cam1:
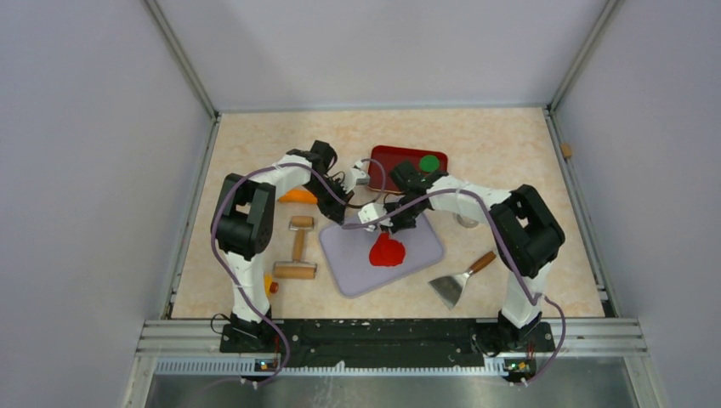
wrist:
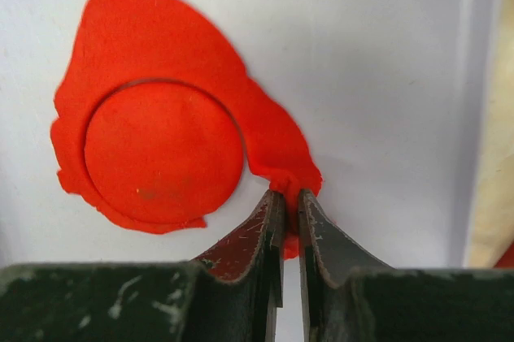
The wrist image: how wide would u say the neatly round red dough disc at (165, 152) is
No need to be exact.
0.06m
